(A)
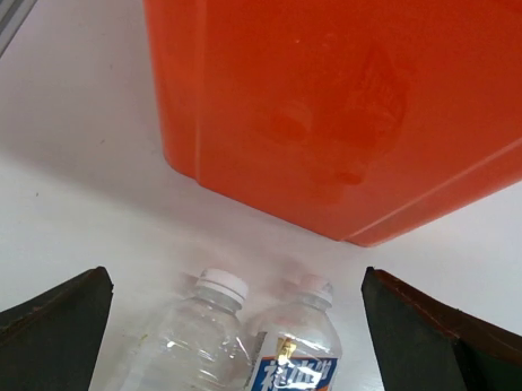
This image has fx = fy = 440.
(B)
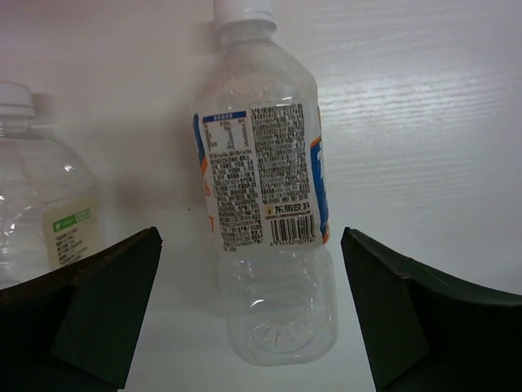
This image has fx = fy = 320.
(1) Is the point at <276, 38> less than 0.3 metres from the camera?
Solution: Yes
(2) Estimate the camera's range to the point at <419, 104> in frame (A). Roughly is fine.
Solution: 0.21 metres
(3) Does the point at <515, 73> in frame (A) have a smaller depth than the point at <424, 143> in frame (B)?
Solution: Yes
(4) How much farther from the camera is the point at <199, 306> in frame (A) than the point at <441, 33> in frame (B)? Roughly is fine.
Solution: 0.14 metres
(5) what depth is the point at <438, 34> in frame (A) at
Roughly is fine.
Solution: 0.17 metres
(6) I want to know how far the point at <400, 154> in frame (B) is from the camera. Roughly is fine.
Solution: 0.21 metres
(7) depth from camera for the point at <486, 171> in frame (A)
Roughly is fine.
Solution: 0.24 metres
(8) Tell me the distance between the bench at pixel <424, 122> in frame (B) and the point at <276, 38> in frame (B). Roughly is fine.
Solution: 0.11 metres
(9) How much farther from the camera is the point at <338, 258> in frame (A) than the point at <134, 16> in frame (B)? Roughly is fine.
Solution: 0.22 metres
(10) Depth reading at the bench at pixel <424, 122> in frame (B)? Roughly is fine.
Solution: 0.21 metres
